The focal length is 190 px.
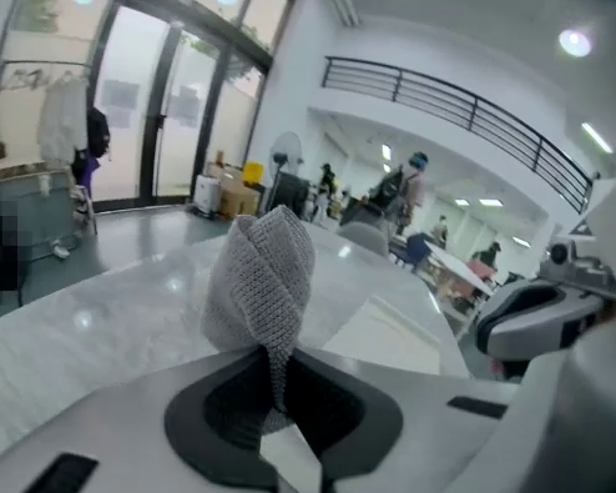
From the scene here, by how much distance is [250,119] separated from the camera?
2872 mm

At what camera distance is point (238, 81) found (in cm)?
227.4

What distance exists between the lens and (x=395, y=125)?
3239 millimetres

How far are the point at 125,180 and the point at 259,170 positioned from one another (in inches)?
81.34

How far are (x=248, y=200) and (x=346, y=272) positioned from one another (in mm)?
2314

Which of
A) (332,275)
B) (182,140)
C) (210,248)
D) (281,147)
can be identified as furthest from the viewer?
(281,147)

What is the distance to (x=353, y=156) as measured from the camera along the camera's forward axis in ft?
16.016

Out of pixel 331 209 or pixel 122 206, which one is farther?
pixel 331 209

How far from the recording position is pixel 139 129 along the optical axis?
4.631 feet

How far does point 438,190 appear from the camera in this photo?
427.2cm

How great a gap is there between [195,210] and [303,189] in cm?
204.3

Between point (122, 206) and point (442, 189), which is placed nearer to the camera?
point (122, 206)

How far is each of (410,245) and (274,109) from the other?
316.3 centimetres

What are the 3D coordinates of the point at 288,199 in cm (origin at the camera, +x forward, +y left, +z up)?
(343.1, 34.5, 88.2)

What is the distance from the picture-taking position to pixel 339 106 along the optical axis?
11.452 ft

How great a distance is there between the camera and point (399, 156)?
4469mm

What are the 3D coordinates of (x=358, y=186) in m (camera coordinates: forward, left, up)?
(5.099, -1.407, 1.637)

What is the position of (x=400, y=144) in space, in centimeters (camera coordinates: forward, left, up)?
(392.8, -217.1, 231.3)

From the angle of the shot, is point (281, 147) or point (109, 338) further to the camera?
point (281, 147)

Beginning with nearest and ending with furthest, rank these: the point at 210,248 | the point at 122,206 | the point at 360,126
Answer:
the point at 210,248 < the point at 122,206 < the point at 360,126

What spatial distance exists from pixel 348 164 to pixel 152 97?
4.635 meters

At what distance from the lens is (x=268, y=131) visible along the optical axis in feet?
9.729

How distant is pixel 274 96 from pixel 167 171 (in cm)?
217.6
